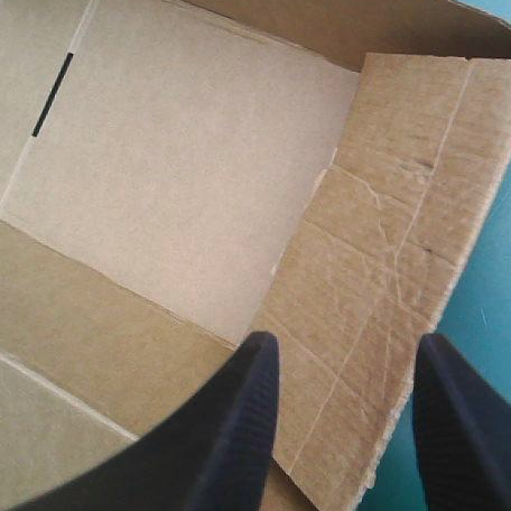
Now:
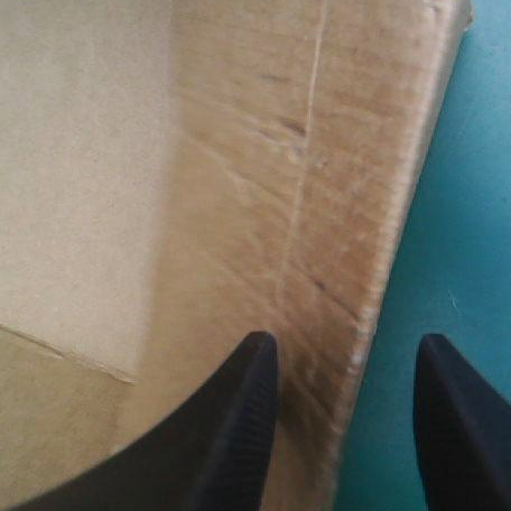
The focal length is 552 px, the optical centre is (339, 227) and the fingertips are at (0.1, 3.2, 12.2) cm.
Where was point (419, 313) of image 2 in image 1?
[458, 319]
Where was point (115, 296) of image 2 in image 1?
[231, 282]
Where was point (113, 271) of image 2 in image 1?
[234, 264]
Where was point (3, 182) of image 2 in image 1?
[165, 190]
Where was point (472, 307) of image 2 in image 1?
[496, 321]
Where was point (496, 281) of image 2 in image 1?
out of view
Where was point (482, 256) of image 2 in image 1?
[508, 286]
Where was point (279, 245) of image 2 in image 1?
[401, 231]
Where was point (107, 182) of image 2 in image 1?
[243, 200]
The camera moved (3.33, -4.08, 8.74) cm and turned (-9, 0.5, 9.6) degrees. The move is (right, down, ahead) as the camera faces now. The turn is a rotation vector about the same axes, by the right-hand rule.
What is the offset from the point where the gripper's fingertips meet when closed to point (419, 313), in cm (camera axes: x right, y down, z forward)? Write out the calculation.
Match in image 1: (458, 319)
Lens distortion: small
Without the rotation = (458, 319) rotated by (9, -0.5, -9.6) degrees = (458, 211)
Shift in y = 211 - 313 = -102 px
Pixels from centre = 211 - 227 = -16 px
Depth = (focal length × move down - pixels from centre × move ahead) / shift = (552 × (-4.08) - (-16) × 8.74) / (-102) = (-2252.16 - (-139.84)) / (-102) = -2112.32 / (-102) = 20.7 cm
Right of the camera = (x - centre x) × depth / focal length = (419 - 339) × 20.7 / 552 = 3.0 cm
Down from the camera = (y - centre y) × depth / focal length = (313 - 227) × 20.7 / 552 = 3.2 cm
From the fingertips = (right, down, depth) - fingertips = (3.0, 3.2, 20.7) - (0.1, 3.2, 12.2) = (2.9, 0.0, 8.5) cm
If I closed now, would that point be between the fingertips? no
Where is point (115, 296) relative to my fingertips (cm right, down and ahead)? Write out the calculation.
Match in image 1: (231, 282)
Lens distortion: small
Without the rotation = (231, 282) rotated by (9, -0.5, -9.6) degrees = (230, 213)
Shift in x = 230 - 115 = 115 px
Pixels from centre = 230 - 339 = -109 px
Depth = (focal length × move right - pixels from centre × move ahead) / shift = (552 × 3.33 - (-109) × 8.74) / 115 = (1838.16 - (-952.66)) / 115 = 2790.82 / 115 = 24.3 cm
Right of the camera = (x - centre x) × depth / focal length = (115 - 339) × 24.3 / 552 = -9.9 cm
Down from the camera = (y - centre y) × depth / focal length = (296 - 227) × 24.3 / 552 = 3.0 cm
From the fingertips = (right, down, depth) - fingertips = (-9.9, 3.0, 24.3) - (0.1, 3.2, 12.2) = (-10.0, -0.2, 12.1) cm
If I closed now, would that point be between the fingertips? no
